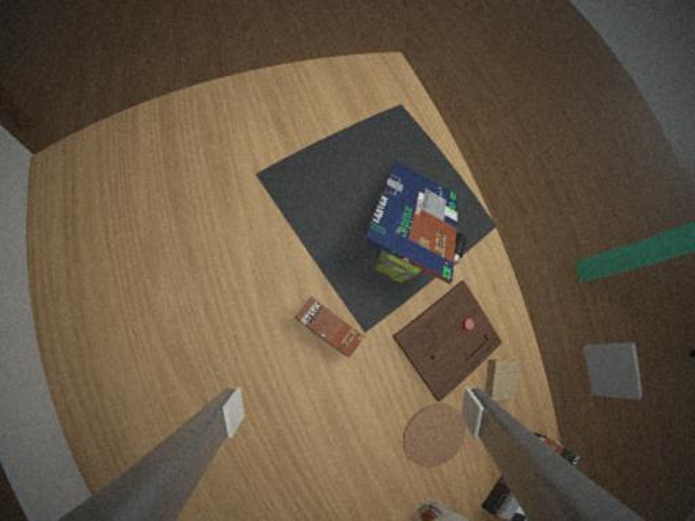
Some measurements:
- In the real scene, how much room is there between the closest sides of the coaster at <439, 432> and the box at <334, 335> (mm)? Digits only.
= 137
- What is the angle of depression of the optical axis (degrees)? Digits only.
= 73
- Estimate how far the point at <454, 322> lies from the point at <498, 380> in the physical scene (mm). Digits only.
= 122
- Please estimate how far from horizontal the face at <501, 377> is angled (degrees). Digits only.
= 2
